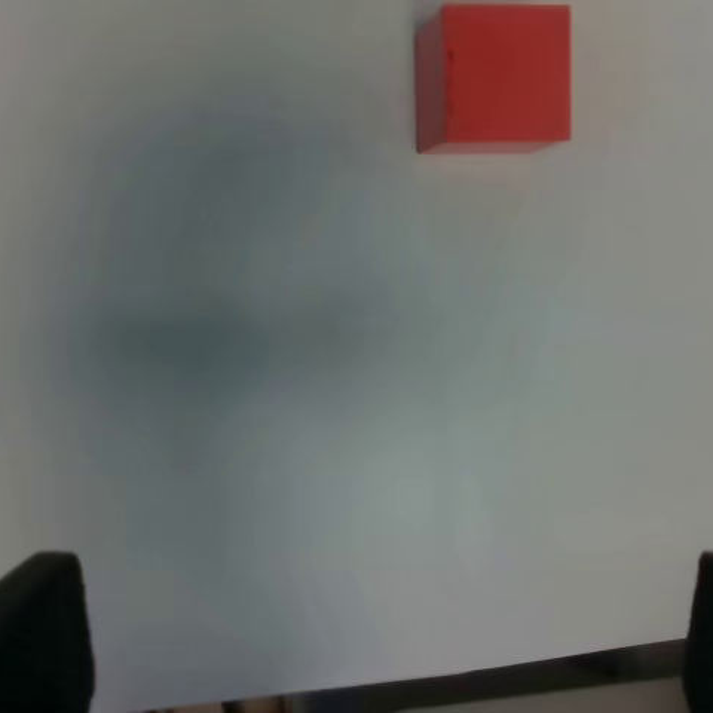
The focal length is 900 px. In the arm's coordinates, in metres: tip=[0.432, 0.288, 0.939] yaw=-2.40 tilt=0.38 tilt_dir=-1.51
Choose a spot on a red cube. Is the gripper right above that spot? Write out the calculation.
Red cube: pixel (493, 77)
Where the gripper would land: (242, 386)
Offset right in the image ≈ 0.076 m
Offset up in the image ≈ 0.100 m
Image right, in the arm's axes = (cos(yaw), sin(yaw)) = (cos(-2.40), sin(-2.40)) = (-0.737, -0.675)
Image up, in the arm's axes = (-sin(yaw), cos(yaw)) = (0.675, -0.737)
Move = offset right × image right + offset up × image up = 0.076 × (-0.737, -0.675) + 0.100 × (0.675, -0.737) = (0.011, -0.125) m
Target = tip + move = (0.432, 0.288) + (0.011, -0.125) = (0.443, 0.163) m
Distance to move = √(0.011² + (-0.125)²) = 0.125 m
Lined up (within 0.02 m)? 0.125 ≥ 0.02, so no
